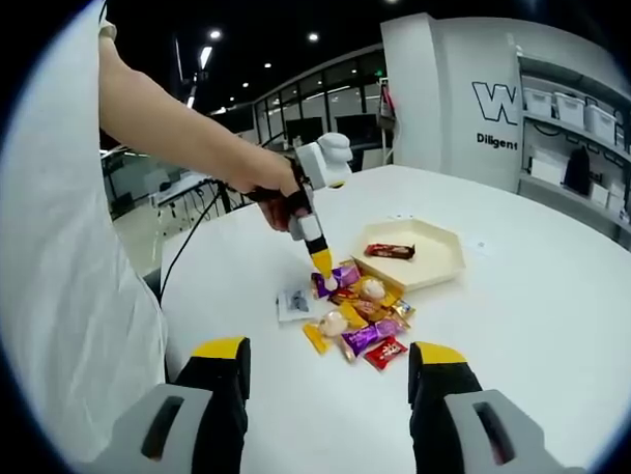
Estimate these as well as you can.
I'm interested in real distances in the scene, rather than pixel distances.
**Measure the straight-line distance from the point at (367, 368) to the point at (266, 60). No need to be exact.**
The distance of the point at (367, 368) from the point at (266, 60) is about 4.98 meters.

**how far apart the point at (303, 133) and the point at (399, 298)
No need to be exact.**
Taking depth into account, the point at (303, 133) and the point at (399, 298) are 3.00 meters apart.

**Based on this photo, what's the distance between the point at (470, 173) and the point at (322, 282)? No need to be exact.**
The real-world distance between the point at (470, 173) and the point at (322, 282) is approximately 2.60 meters.

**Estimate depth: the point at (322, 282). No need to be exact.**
Along the camera's viewing axis, the point at (322, 282) is 0.33 meters out.

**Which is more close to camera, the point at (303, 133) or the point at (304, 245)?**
When the point at (303, 133) and the point at (304, 245) are compared by distance to the camera, the closer is the point at (304, 245).

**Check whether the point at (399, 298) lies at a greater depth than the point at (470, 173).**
no

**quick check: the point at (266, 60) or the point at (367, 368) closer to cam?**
Looking at the point at (266, 60) and the point at (367, 368), what sits nearer the lens is the point at (367, 368).

